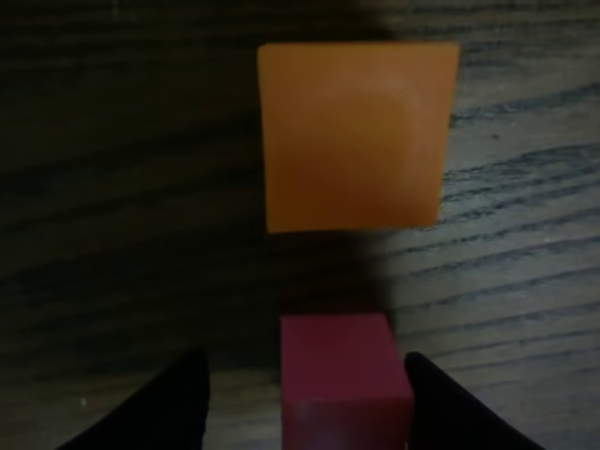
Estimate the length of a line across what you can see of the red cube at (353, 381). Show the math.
Physical span: about 2.4 cm
Endpoints: (281, 381), (408, 381)
Span in the image = 408 - 281 = 127 px
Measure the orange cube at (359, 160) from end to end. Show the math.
Physical span: about 2.5 cm
Endpoints: (358, 43), (361, 228)
Span in the image = sqrt((361 - 358)^2 + (228 - 43)^2) = 185 px
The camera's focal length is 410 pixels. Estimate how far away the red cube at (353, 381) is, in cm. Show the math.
Depth = focal length * physical span / span in the image = 410 * 2.4 / 127 = 7.7 cm
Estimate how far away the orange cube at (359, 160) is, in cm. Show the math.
Depth = focal length * physical span / span in the image = 410 * 2.5 / 185 = 5.5 cm
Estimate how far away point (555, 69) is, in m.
0.079
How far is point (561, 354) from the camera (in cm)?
11.0
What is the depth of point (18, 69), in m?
0.074
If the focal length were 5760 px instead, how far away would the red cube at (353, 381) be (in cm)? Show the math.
Depth = focal length * physical span / span in the image = 5760 * 2.4 / 127 = 108.9 cm
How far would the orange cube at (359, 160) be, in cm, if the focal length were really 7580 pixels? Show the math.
Depth = focal length * physical span / span in the image = 7580 * 2.5 / 185 = 102.4 cm
